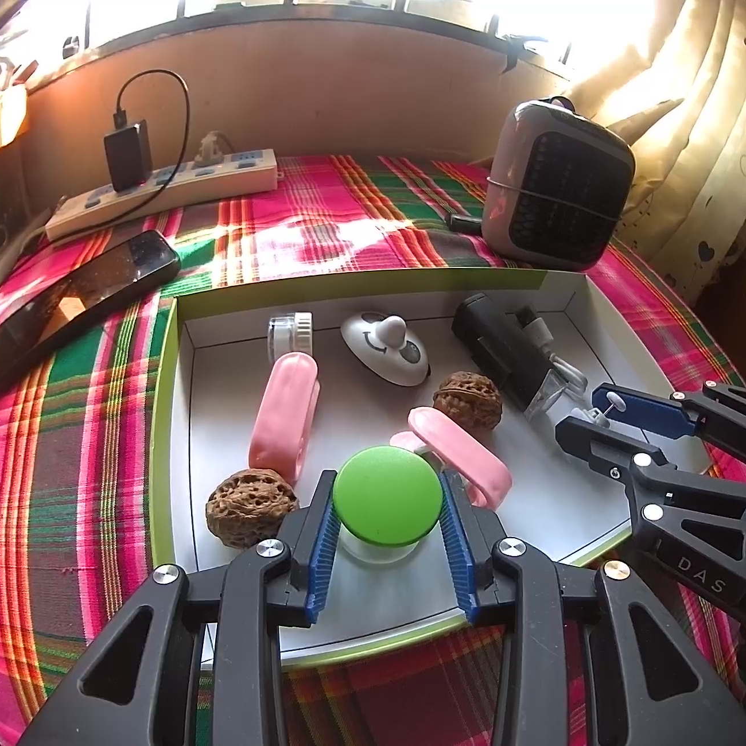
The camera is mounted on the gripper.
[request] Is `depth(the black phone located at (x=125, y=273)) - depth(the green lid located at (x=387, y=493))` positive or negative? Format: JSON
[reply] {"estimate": "positive"}
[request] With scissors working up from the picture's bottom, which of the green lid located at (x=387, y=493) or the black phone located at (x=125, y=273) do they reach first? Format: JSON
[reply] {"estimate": "the green lid"}
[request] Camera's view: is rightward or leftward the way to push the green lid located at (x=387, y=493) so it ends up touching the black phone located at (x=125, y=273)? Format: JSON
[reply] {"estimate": "leftward"}
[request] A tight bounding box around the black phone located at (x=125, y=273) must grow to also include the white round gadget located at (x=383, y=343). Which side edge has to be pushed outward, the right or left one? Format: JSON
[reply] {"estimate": "right"}
